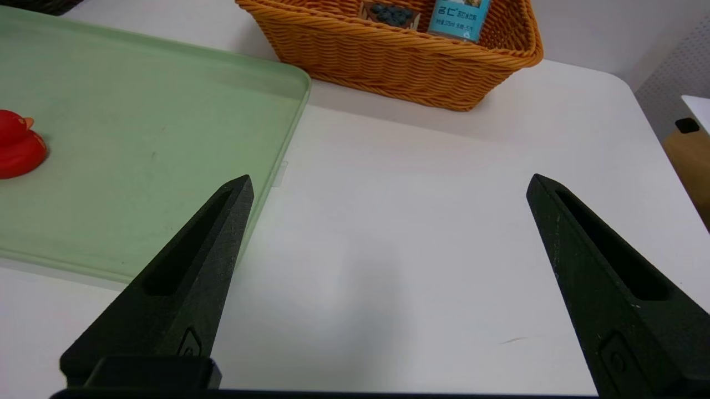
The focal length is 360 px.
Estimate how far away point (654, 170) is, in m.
0.38
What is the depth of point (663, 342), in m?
0.07
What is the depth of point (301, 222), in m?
0.28
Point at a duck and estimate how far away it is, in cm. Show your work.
Location: (19, 144)
Edge pixels: (24, 117), (24, 174)
Apparent span = 174 - 117 = 57 px
Actual span: about 4.2 cm
Distance = focal length * actual span / apparent span = 360 * 4.2 / 57 = 26.5 cm
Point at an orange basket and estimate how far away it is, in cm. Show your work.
Location: (388, 60)
Edge pixels: (278, 55), (542, 55)
Apparent span = 542 - 278 = 264 px
Actual span: about 25.9 cm
Distance = focal length * actual span / apparent span = 360 * 25.9 / 264 = 35.3 cm
